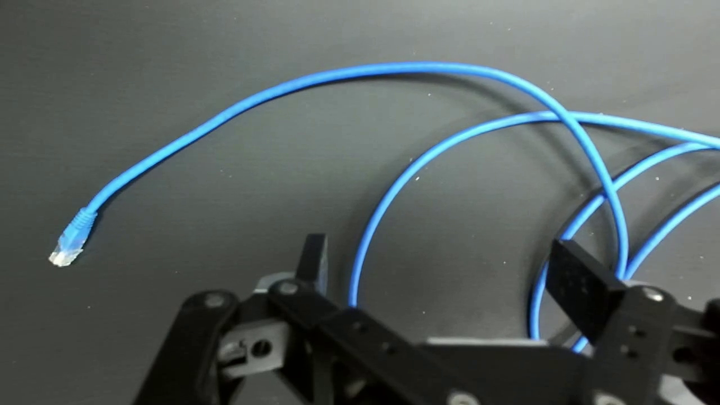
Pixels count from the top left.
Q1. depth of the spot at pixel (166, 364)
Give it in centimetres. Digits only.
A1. 8.5

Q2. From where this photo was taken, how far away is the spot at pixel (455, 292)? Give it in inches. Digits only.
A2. 11.5

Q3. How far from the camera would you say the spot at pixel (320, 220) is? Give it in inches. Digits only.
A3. 10.8

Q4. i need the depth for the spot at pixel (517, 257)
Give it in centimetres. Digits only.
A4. 28.7

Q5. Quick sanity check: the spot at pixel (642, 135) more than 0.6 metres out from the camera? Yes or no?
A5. no

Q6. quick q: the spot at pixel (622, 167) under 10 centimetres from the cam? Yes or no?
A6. no

